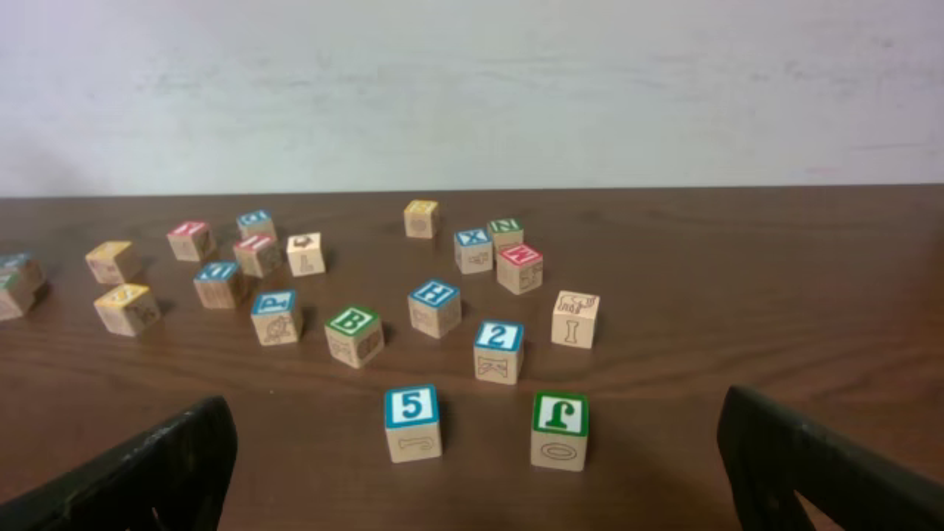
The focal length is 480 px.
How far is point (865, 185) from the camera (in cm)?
58.7
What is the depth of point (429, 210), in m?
0.500
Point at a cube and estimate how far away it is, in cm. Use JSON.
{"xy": [434, 303], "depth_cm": 35.9}
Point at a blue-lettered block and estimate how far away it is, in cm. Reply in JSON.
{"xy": [276, 311], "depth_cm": 35.9}
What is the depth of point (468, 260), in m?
0.441
